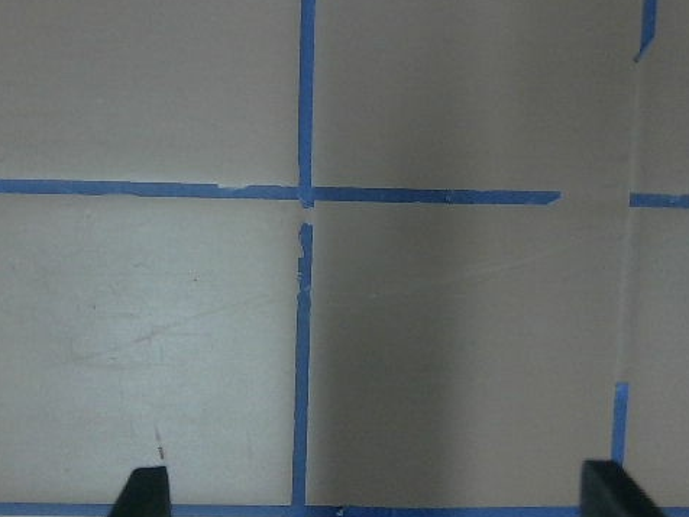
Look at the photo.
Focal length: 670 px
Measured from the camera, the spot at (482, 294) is 0.499 m away.
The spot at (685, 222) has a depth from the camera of 0.502 m.
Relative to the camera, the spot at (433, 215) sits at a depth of 0.489 m.
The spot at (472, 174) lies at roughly 0.487 m from the camera.
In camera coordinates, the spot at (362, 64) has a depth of 0.472 m.
